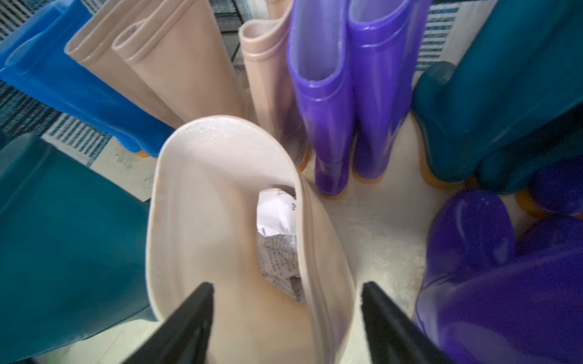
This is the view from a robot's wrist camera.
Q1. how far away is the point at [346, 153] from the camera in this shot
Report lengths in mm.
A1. approximately 265 mm

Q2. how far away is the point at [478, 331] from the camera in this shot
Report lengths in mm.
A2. approximately 136 mm

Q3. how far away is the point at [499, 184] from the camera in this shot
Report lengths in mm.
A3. approximately 274 mm

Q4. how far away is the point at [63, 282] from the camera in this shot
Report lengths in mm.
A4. approximately 190 mm

